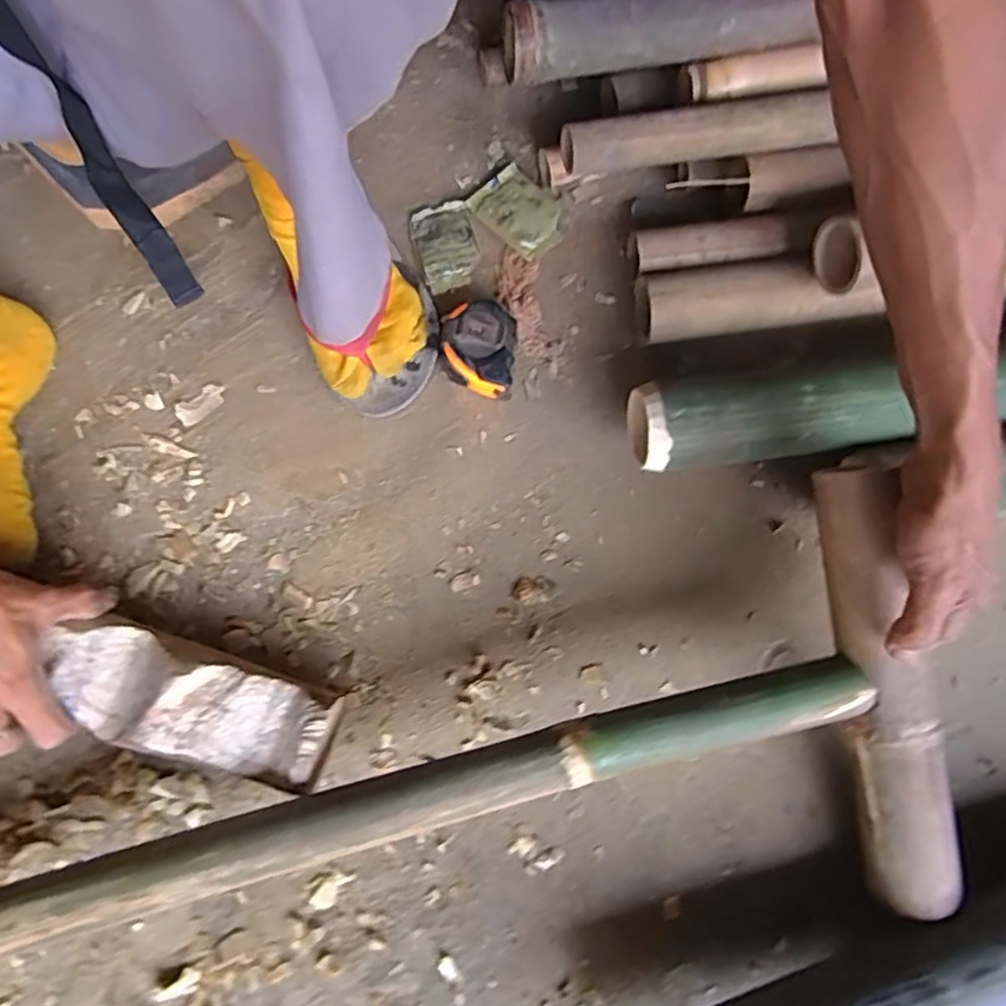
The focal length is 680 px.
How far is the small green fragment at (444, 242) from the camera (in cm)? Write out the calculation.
Edge pixels: (435, 205), (457, 289)
Real size: about 7.3 cm
Size in the image = sqrt((457 - 435)^2 + (289 - 205)^2) = 87 px
Distance = focal length * real size / size in the image = 680 * 7.3 / 87 = 57.1 cm
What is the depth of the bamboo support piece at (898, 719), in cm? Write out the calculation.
Edge pixels: (854, 457), (922, 919)
Real size: about 28.1 cm
Size in the image = sqrt((922 - 854)^2 + (919 - 457)^2) = 467 px
Distance = focal length * real size / size in the image = 680 * 28.1 / 467 = 40.9 cm
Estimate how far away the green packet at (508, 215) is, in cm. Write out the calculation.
Edge pixels: (482, 184), (553, 245)
Real size: about 7.9 cm
Size in the image = sqrt((553 - 482)^2 + (245 - 184)^2) = 94 px
Distance = focal length * real size / size in the image = 680 * 7.9 / 94 = 57.1 cm
